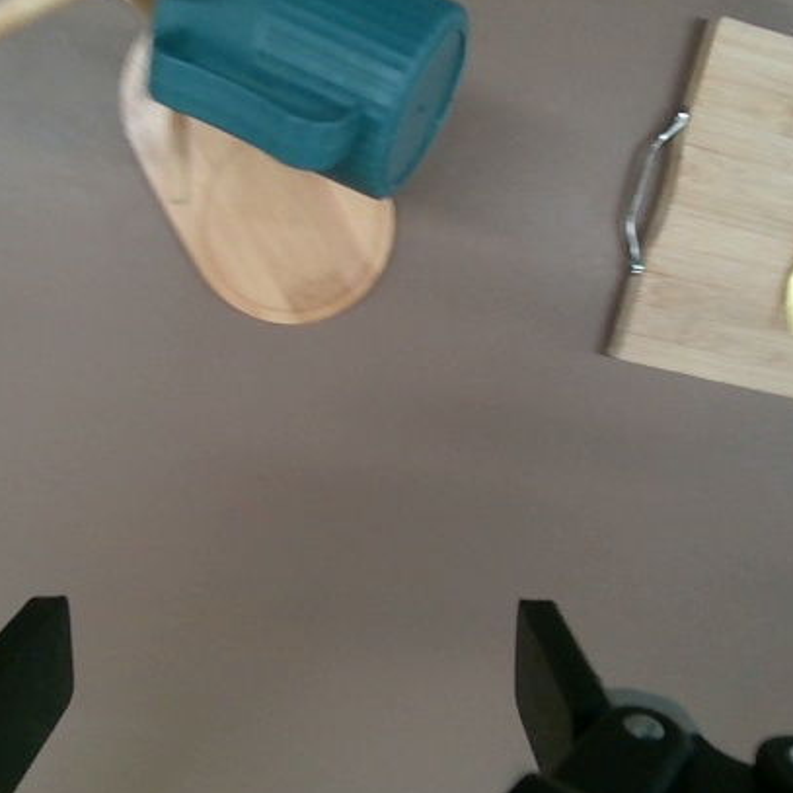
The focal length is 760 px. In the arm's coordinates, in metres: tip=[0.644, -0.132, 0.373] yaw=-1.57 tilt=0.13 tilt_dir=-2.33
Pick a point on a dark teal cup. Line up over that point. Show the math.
Dark teal cup: pixel (299, 47)
Going straight down, the gripper lands at: (276, 354)
Offset right in the picture ≈ 0.010 m
Offset up in the picture ≈ 0.148 m
Picture right, in the arm's axes = (cos(yaw), sin(yaw)) = (cos(-1.57), sin(-1.57)) = (0.001, -1.000)
Picture up, in the arm's axes = (-sin(yaw), cos(yaw)) = (1.000, 0.001)
Move = offset right × picture right + offset up × picture up = 0.010 × (0.001, -1.000) + 0.148 × (1.000, 0.001) = (0.148, -0.010) m
Target = tip + move = (0.644, -0.132) + (0.148, -0.010) = (0.792, -0.142) m
Distance to move = √(0.148² + (-0.010)²) = 0.148 m
Lined up before moving (within 0.02 m)? 0.148 ≥ 0.02, so no
